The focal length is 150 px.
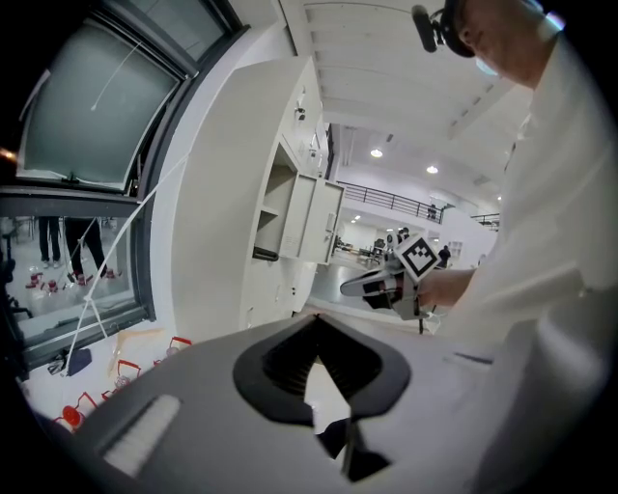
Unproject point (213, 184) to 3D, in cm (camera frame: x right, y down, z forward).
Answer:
(-33.4, -21.2, 42.6)

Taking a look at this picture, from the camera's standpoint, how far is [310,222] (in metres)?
0.698

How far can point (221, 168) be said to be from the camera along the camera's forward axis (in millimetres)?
418

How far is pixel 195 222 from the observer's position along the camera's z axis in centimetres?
44.8

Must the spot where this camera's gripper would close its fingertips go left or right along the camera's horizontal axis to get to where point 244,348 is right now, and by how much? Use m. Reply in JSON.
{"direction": "left", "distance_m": 0.040}

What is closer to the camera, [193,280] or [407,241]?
[407,241]

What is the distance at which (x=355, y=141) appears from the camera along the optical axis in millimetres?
4811

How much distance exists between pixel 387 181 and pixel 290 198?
668.8 centimetres

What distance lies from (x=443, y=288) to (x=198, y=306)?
0.755m

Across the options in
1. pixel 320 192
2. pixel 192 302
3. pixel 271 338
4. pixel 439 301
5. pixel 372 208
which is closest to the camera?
pixel 271 338

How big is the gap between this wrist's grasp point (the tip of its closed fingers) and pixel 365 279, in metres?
0.180

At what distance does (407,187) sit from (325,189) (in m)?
6.952

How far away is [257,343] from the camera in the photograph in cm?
6.3

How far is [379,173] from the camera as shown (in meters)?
5.722

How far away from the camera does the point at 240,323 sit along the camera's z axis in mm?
442

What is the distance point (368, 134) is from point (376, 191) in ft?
7.822

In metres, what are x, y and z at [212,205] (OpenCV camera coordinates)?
(-0.331, -0.139, 0.429)

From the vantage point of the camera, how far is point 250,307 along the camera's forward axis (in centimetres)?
49.5

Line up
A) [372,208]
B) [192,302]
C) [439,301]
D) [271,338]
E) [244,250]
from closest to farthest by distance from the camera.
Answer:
[271,338] → [439,301] → [244,250] → [192,302] → [372,208]

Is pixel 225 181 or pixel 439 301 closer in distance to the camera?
pixel 439 301

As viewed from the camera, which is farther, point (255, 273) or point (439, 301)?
point (255, 273)

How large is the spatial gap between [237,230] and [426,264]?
47.5 centimetres

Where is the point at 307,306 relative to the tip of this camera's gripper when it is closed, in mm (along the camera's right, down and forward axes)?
(-48, 683, 1582)

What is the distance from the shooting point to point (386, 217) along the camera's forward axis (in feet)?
19.368

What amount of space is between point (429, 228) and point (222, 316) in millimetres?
8035

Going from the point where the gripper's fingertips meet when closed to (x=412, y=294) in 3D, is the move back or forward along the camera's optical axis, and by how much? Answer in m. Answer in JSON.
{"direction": "forward", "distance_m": 0.108}

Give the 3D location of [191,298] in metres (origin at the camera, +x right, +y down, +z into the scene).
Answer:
(-0.482, 0.214, 0.474)
